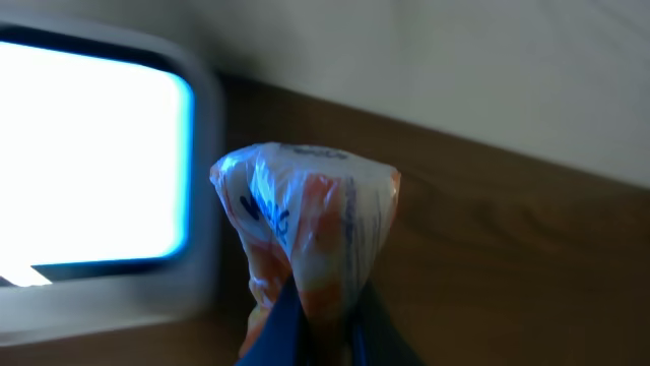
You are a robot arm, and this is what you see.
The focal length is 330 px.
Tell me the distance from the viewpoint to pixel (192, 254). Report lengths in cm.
That's 19.3 cm.

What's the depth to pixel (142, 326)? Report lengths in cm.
Estimated at 17.4 cm.

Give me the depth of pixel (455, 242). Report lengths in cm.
30.1 cm from the camera.

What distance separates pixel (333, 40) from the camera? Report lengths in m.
Its depth is about 0.243 m.

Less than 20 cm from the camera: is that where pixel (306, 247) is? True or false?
True.

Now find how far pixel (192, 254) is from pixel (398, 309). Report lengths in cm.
My estimate is 15.8 cm.

